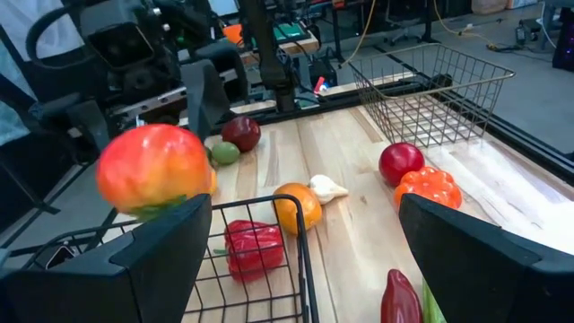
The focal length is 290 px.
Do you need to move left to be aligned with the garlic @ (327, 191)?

No

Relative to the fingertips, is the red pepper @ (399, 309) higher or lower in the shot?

Lower

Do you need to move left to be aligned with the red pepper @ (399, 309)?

No

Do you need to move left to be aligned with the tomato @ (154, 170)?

Yes

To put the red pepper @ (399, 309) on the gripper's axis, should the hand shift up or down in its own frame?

down

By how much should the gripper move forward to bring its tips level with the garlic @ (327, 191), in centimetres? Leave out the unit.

30.3

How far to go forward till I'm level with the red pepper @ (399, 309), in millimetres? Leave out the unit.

107

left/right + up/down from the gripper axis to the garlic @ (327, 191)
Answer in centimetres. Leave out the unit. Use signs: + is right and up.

[5.4, -14.7]

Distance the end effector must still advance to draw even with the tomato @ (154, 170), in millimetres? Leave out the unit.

73

